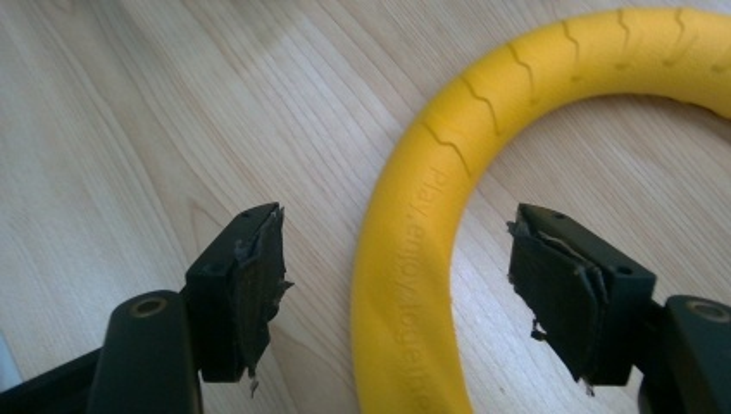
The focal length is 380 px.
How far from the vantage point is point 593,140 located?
19.1cm

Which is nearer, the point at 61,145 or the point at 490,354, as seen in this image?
the point at 490,354

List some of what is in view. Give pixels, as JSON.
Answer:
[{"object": "yellow ring", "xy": [414, 259]}]

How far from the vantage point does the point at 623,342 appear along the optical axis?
0.224 ft

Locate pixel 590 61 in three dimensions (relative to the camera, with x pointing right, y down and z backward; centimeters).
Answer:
(9.9, -6.4, -16.3)

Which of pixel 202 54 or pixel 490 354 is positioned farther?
pixel 202 54

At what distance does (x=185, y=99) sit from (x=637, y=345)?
0.695 feet

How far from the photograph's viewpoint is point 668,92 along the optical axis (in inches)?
7.11

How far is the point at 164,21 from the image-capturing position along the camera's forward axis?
0.210 meters

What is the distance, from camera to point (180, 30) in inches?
8.24

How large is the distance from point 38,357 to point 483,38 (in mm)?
270

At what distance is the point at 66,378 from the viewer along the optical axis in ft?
0.198

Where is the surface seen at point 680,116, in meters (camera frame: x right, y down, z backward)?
(0.166, -0.048, -0.194)

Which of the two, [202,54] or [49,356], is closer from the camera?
[49,356]

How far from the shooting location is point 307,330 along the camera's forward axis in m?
0.169

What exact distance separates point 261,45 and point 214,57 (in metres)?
0.026

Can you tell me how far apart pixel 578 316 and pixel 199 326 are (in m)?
0.072

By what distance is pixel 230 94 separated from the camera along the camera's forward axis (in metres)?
0.199
